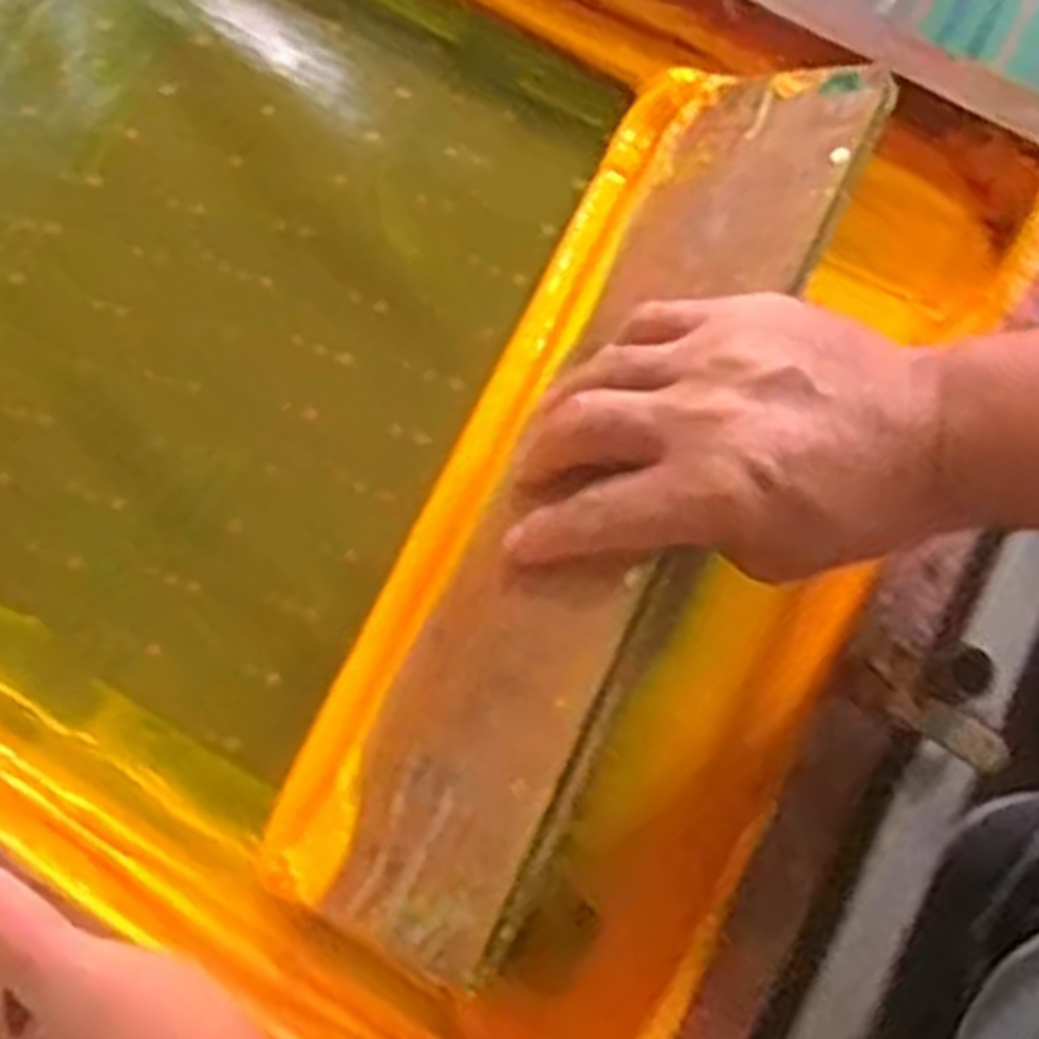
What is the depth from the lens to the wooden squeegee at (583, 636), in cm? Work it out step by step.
Edges: (816, 71), (384, 958)
Real size across the view ≈ 37.8 cm
Size in pixels = √((816 − 384)² + (958 − 71)²) = 987 px
Focal length ≈ 1280 px
Distance from the camera = focal length × real size ÷ size in pixels = 1280 × 37.8 ÷ 987 = 49.0 cm
